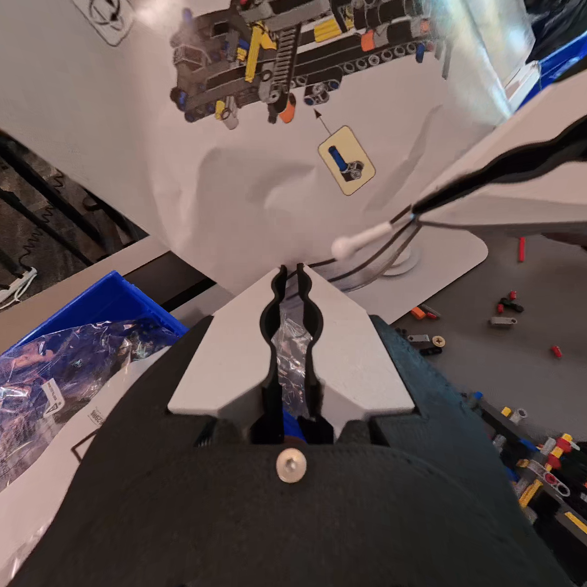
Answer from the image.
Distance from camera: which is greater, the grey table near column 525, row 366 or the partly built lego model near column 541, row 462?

the grey table

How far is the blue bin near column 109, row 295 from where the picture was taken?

25.6 cm

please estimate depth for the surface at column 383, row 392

6.7 cm

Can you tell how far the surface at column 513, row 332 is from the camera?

27.0 cm

